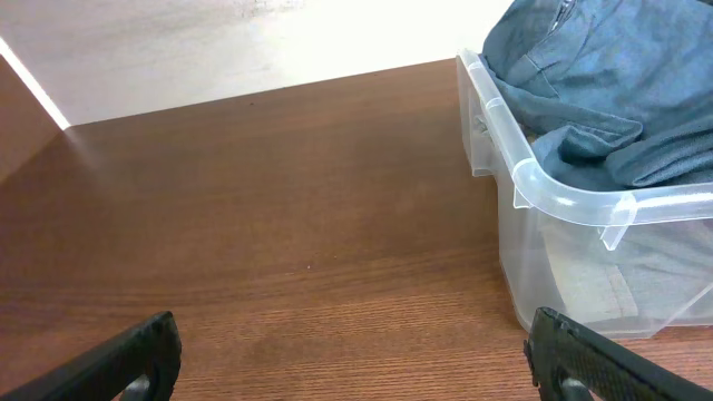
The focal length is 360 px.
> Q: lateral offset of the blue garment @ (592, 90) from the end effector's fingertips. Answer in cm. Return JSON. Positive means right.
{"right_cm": 14.6}
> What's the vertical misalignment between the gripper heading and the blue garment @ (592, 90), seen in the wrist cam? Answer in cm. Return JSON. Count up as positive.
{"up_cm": 3.6}
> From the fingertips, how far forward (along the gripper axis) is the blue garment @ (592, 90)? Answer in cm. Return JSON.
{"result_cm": 16.0}
